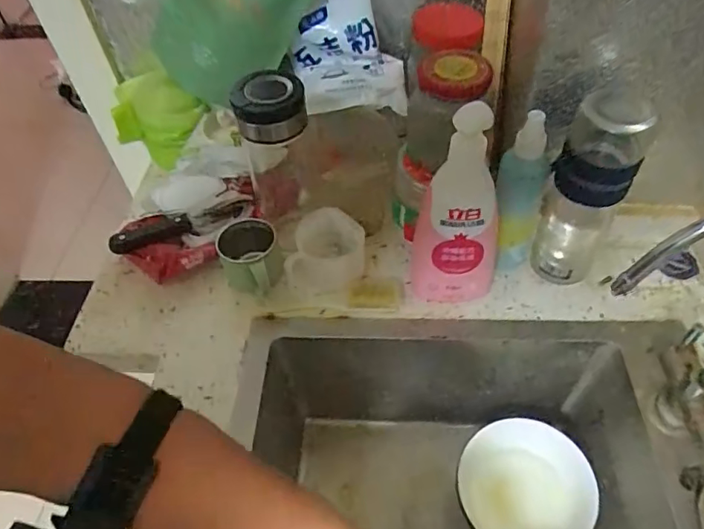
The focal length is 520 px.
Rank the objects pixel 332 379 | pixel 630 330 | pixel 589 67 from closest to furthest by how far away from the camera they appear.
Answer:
pixel 589 67 < pixel 630 330 < pixel 332 379

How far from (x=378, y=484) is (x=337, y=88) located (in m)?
0.486

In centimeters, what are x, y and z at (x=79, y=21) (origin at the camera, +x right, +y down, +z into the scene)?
(-34.6, -30.8, 65.9)

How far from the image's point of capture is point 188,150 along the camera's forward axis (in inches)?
25.63

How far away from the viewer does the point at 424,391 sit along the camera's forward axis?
618mm

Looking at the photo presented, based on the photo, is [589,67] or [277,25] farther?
[277,25]

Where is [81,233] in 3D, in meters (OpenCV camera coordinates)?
(-0.911, -0.105, 1.748)

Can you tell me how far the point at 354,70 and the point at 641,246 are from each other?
1.291 feet

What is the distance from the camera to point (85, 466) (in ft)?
0.969

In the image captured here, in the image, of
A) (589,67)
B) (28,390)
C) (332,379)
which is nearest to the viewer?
(28,390)

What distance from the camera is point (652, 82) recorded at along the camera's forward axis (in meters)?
0.468

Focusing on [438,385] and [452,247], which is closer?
[452,247]

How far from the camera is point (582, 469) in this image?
55.1cm

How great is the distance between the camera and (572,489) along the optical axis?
55.4cm

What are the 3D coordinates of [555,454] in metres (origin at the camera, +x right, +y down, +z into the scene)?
(0.224, 0.209, 0.563)

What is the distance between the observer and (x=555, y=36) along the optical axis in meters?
0.454

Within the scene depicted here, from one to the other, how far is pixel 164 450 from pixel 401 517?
0.395 meters

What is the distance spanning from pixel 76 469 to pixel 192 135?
450mm

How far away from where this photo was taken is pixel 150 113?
668 millimetres

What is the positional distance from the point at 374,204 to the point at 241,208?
16.6 centimetres

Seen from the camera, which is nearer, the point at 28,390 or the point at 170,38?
the point at 28,390

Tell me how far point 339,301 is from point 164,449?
0.873 ft

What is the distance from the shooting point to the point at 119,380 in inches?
12.46
